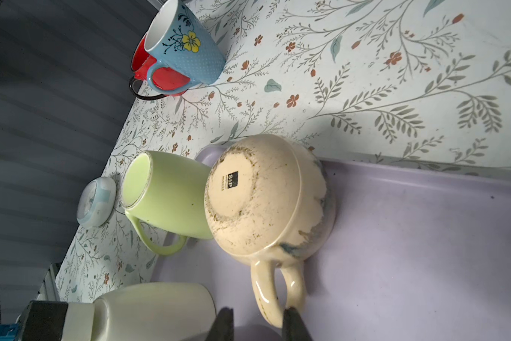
Suppose the green mug at 164,194 is dragged straight away from the beige round mug at 262,198. Which way does it move in the camera's view, right or left?
Left
Loading items starting from the right side of the image, is the beige round mug at 262,198 loaded after or before the green mug at 164,194?
Before
If the camera moved only as far as the green mug at 164,194 is away, would it still fall short of the beige round mug at 262,198?
No
In the camera image, with column numbers increasing rightward, does the white mug at 152,328 have a larger or smaller column number than the gripper?
Smaller
